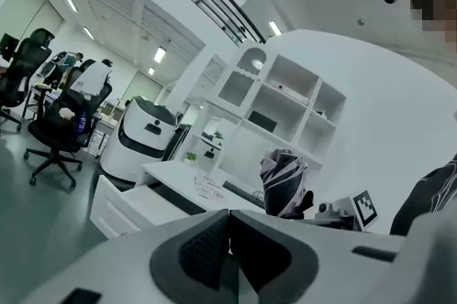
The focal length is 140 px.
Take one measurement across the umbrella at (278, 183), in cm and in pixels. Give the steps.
Real size ≈ 6.9 cm
Edge pixels: (262, 183), (304, 183)
Size in pixels = 304 - 262 = 42 px
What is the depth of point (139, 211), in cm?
36.6
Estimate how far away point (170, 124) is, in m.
1.377
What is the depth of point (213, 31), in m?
1.982
